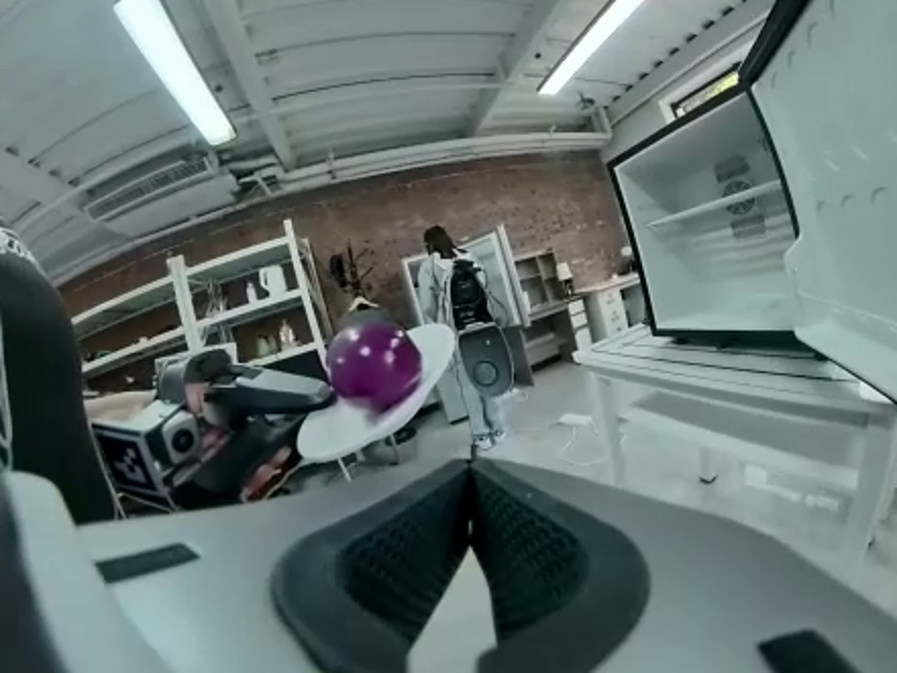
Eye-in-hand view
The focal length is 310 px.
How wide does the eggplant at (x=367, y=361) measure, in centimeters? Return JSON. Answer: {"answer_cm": 4.7}
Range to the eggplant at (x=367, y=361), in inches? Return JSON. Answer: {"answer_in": 5.3}
